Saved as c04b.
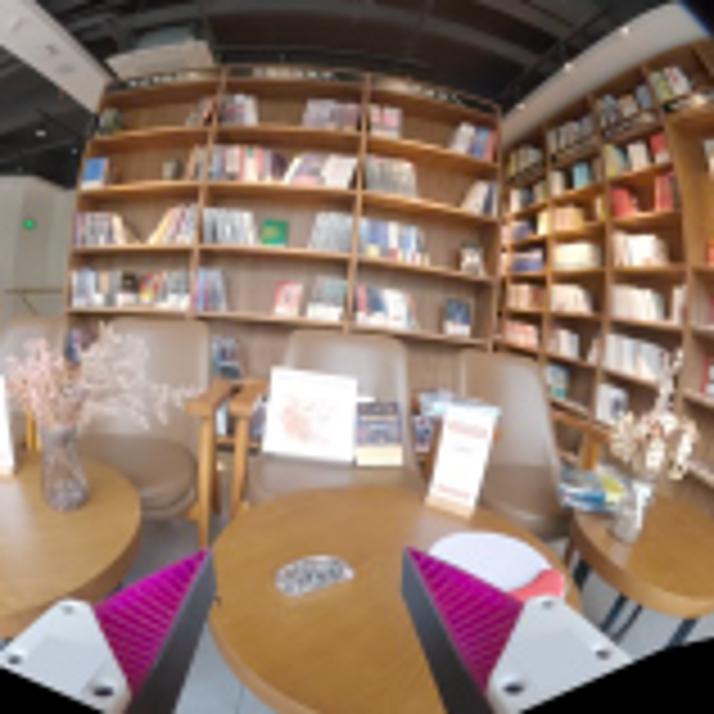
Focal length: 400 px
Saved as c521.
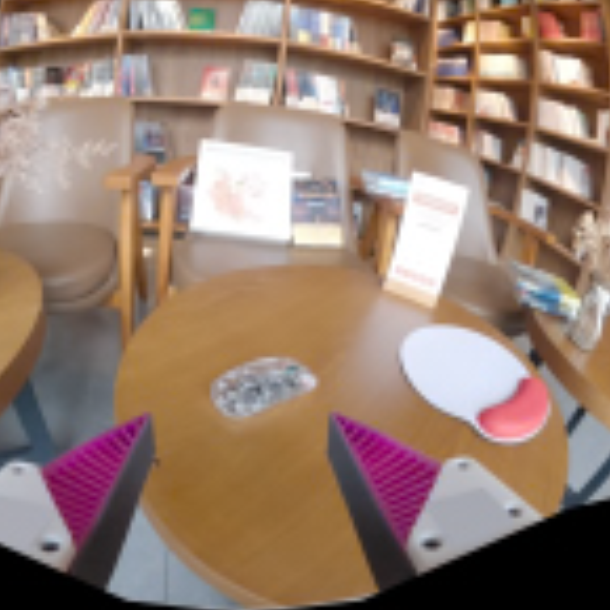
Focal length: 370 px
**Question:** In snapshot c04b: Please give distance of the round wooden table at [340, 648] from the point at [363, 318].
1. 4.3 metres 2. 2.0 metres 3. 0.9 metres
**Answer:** 2.

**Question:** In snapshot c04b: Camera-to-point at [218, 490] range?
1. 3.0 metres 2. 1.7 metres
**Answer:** 2.

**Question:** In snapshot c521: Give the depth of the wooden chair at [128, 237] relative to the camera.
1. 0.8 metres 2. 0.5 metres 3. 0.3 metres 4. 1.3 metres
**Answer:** 1.

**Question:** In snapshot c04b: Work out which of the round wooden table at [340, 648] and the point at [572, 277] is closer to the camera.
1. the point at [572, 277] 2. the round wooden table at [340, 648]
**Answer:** 2.

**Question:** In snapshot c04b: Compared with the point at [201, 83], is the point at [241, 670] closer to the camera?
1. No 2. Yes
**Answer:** 2.

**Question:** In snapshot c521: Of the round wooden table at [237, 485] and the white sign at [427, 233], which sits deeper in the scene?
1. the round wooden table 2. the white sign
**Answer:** 2.

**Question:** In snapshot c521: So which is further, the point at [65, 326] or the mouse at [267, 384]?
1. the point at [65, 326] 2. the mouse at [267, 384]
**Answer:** 1.

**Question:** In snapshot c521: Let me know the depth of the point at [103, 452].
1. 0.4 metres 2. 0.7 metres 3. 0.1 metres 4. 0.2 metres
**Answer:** 3.

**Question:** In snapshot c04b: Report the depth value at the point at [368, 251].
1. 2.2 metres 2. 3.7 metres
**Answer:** 1.

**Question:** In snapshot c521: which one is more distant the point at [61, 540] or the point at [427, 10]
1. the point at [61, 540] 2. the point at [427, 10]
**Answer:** 2.

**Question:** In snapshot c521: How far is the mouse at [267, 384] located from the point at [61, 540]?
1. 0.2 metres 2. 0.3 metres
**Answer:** 2.

